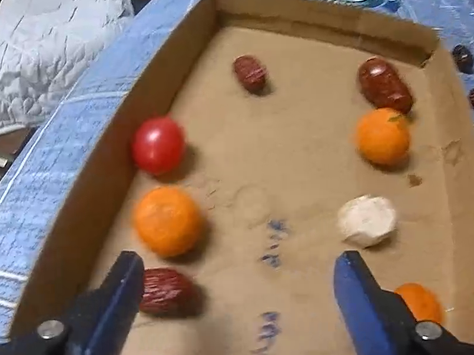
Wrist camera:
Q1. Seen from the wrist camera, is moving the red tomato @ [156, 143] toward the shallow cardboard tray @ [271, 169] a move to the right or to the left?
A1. right

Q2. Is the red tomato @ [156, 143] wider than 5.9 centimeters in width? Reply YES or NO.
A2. NO

